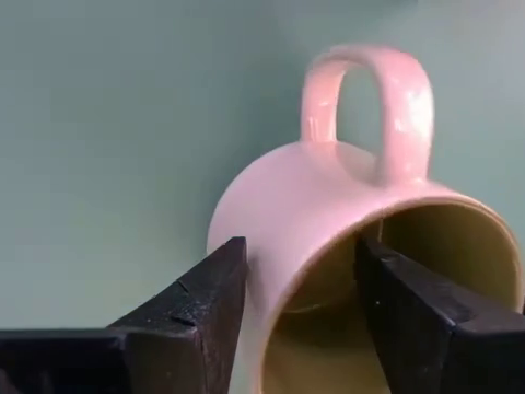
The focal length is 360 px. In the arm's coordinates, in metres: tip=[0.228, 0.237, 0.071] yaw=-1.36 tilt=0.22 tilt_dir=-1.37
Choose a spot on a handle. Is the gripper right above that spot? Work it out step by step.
Handle: pixel (366, 104)
Going straight down, the gripper lands at: (267, 181)
Gap right in the image ~ 0.053 m
Gap up in the image ~ 0.036 m
Image right, in the arm's axes = (cos(yaw), sin(yaw)) = (cos(-1.36), sin(-1.36)) = (0.209, -0.978)
Image up, in the arm's axes = (-sin(yaw), cos(yaw)) = (0.978, 0.209)
Move = gap right * image right + gap up * image up = 0.053 * (0.209, -0.978) + 0.036 * (0.978, 0.209) = (0.046, -0.044) m
Target = tip + move = (0.228, 0.237) + (0.046, -0.044) = (0.274, 0.193) m
Length of the move = sqrt(0.046**2 + (-0.044)**2) = 0.064 m
Lined up (within 0.02 m)? 0.064 >= 0.02, so no
